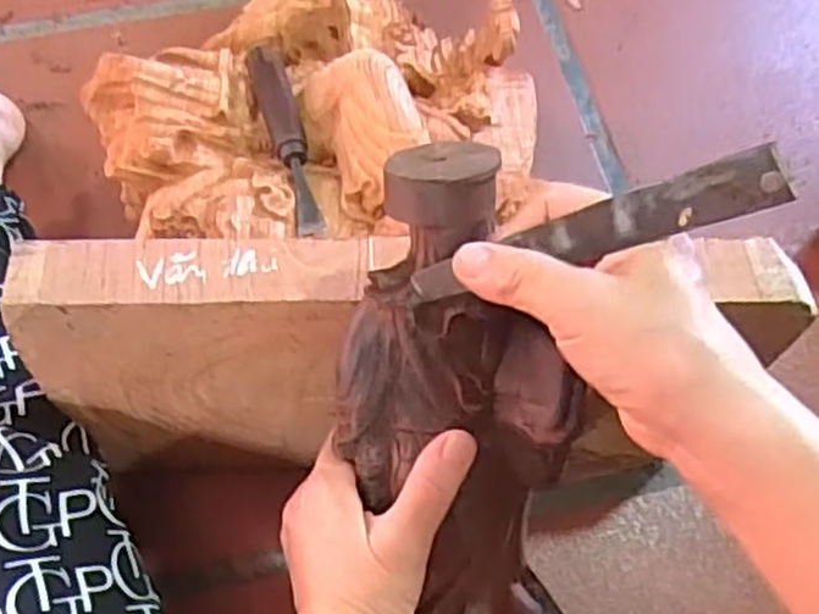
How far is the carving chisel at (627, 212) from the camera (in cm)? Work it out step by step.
Edges: (414, 293), (782, 170)
Real size ≈ 14.2 cm
Size in pixels = √((782 - 414)² + (293 - 170)²) = 388 px
Focal length ≈ 840 px
Distance from the camera = focal length × real size / size in pixels = 840 × 14.2 / 388 = 30.7 cm
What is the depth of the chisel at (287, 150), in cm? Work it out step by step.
Edges: (258, 46), (317, 236)
Real size ≈ 12.6 cm
Size in pixels = √((317 - 258)² + (236 - 46)²) = 199 px
Distance from the camera = focal length × real size / size in pixels = 840 × 12.6 / 199 = 53.2 cm
